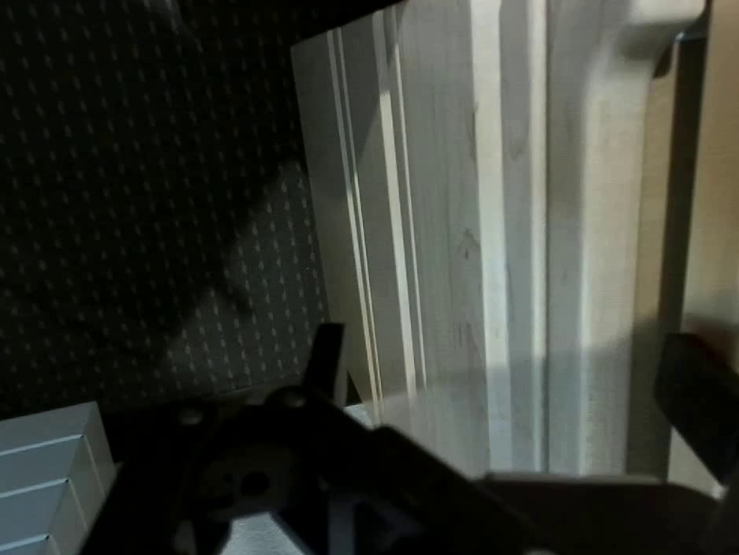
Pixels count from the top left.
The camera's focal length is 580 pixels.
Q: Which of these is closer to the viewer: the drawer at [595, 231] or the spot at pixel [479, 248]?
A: the drawer at [595, 231]
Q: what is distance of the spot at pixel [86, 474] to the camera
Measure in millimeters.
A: around 629 mm
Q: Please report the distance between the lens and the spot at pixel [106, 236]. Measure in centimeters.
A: around 80.7 cm
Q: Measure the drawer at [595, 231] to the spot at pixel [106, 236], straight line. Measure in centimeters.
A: around 77.1 cm
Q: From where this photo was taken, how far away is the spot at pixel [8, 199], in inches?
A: around 30.2 in
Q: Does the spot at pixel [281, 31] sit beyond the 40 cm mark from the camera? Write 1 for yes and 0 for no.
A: 1
